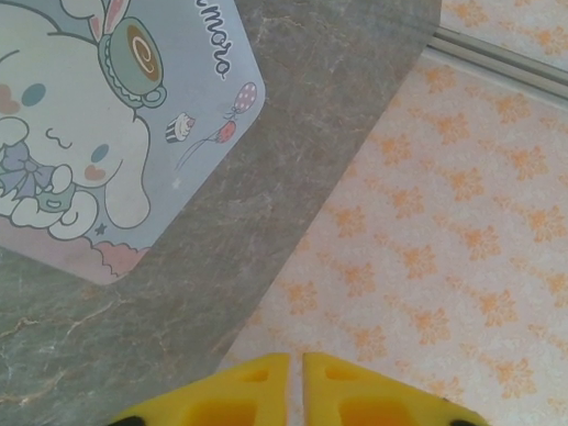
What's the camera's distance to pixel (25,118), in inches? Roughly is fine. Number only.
5
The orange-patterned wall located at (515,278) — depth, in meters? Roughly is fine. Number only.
0.61
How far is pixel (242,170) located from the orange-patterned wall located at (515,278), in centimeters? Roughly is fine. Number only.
44
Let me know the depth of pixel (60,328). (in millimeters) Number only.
308
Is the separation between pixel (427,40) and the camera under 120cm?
Yes.
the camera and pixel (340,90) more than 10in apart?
Yes.
